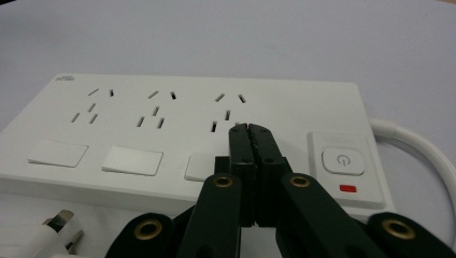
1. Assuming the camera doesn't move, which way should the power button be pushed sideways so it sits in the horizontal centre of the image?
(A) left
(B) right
A
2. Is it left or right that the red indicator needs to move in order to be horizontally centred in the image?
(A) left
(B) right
A
